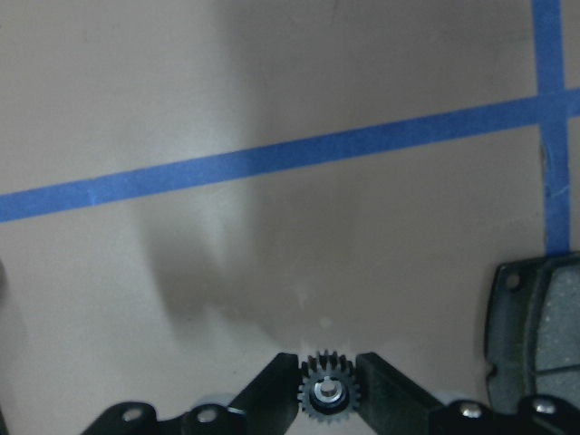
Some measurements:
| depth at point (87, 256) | 6 in |
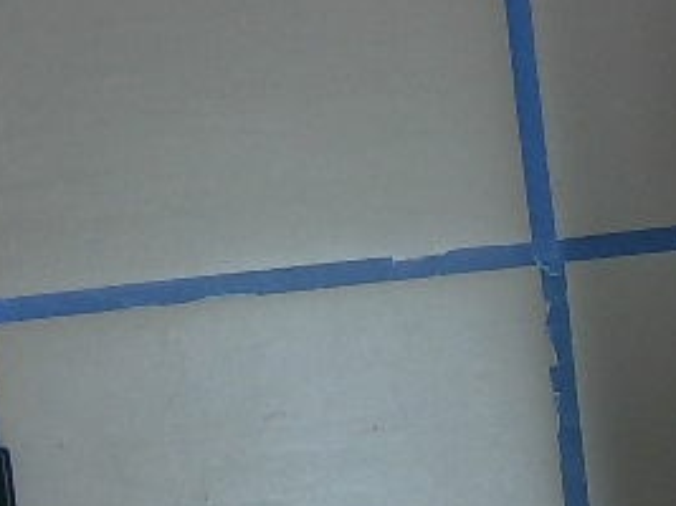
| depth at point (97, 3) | 19 in |
